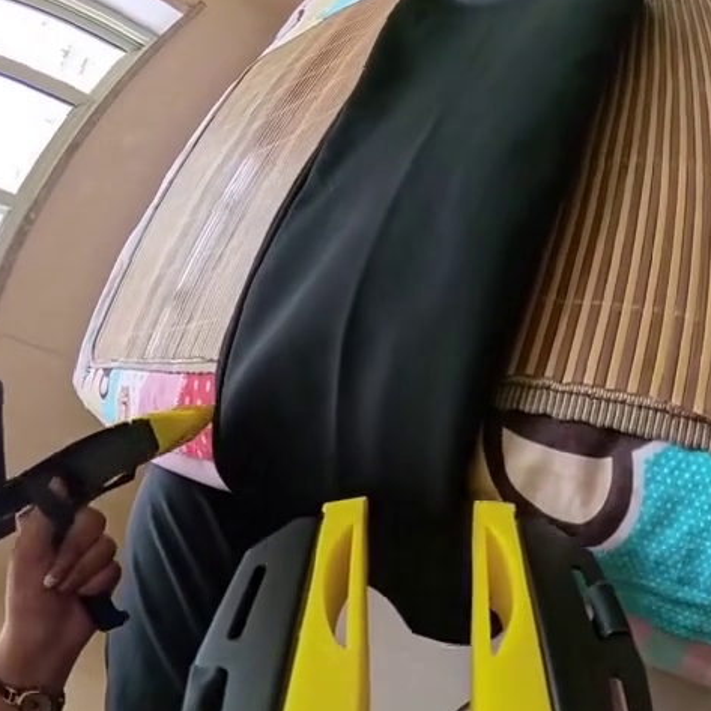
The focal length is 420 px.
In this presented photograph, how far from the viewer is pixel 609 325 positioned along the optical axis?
0.147 meters

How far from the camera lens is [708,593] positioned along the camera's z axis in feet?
0.309

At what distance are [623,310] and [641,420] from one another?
0.153 ft

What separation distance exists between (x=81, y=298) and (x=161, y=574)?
45.65 inches

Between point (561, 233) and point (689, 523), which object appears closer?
point (689, 523)

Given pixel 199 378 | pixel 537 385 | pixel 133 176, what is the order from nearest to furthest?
pixel 537 385
pixel 199 378
pixel 133 176

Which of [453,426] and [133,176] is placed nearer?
[453,426]

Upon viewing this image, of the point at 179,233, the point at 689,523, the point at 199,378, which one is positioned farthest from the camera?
the point at 179,233

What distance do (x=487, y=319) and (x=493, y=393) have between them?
2.9cm

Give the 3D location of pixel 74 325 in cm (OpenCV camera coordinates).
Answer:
(-83.7, -15.3, 115.9)

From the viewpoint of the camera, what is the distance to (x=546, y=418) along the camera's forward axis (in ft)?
0.480

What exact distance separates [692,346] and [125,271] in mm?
890

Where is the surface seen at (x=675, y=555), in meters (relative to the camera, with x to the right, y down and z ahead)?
(0.110, 0.059, 0.104)

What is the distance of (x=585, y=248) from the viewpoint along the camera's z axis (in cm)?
17.0

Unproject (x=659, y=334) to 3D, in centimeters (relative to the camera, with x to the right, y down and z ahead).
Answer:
(10.9, -1.6, 13.4)

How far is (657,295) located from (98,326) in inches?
34.85

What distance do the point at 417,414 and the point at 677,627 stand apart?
133mm

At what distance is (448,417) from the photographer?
158 mm

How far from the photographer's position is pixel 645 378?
129mm

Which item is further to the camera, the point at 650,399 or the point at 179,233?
the point at 179,233

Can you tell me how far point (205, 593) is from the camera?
0.282 metres

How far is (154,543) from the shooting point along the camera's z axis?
323 millimetres

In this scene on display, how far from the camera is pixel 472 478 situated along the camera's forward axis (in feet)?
0.530
